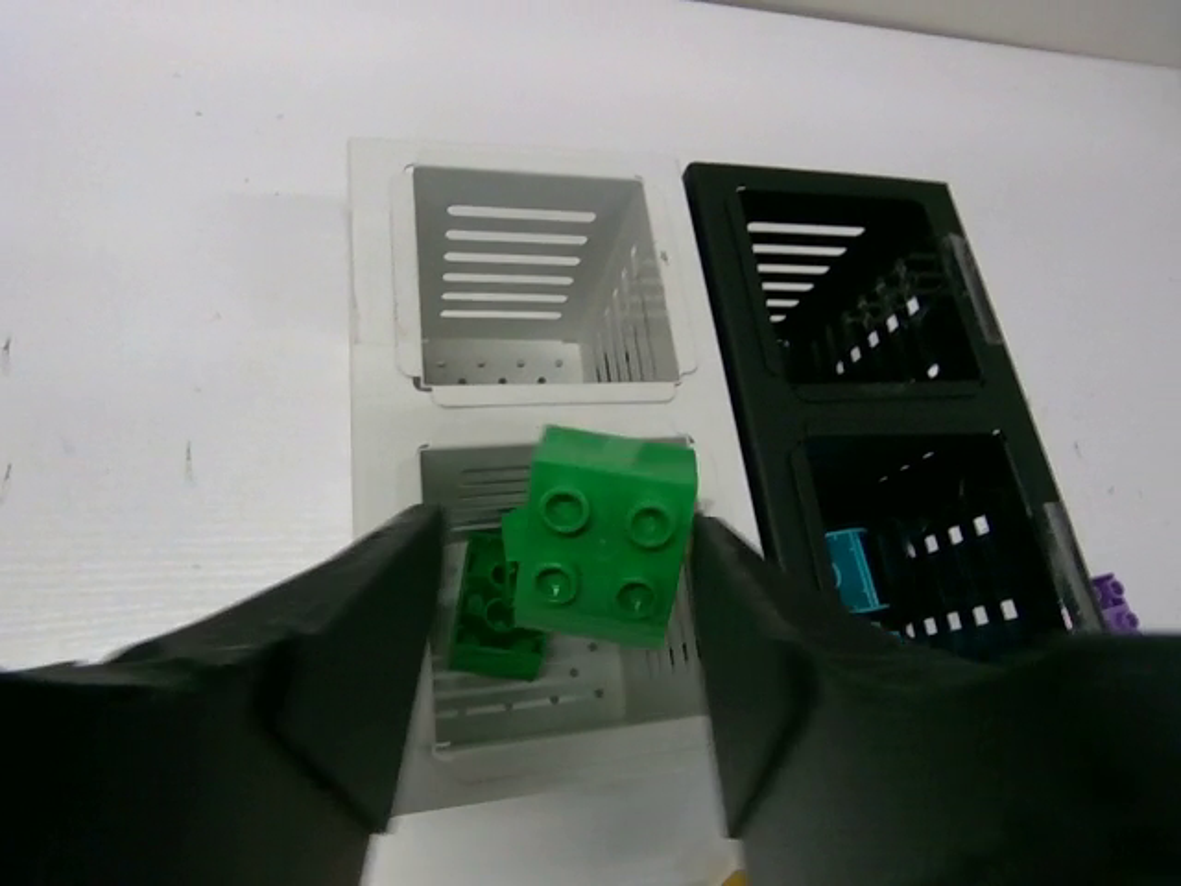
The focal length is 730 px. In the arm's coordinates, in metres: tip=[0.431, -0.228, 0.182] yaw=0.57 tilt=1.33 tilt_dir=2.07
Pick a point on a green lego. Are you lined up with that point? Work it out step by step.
Green lego: pixel (596, 539)
Spot straight below the gripper: (561, 530)
Error right in the image: about 0.005 m
Error up in the image: about -0.005 m
Image right, in the arm's axes = (cos(yaw), sin(yaw)) = (cos(0.57), sin(0.57)) = (0.842, 0.540)
Image up, in the arm's axes = (-sin(yaw), cos(yaw)) = (-0.540, 0.842)
Move = error right * image right + error up * image up = 0.005 * (0.842, 0.540) + (-0.005) * (-0.540, 0.842) = (0.007, -0.002) m
Goal = tip + move = (0.431, -0.228) + (0.007, -0.002) = (0.438, -0.230) m
Distance to move = sqrt(0.007^2 + (-0.002)^2) = 0.007 m
Lined up (within 0.02 m)? 0.007 < 0.02, so yes
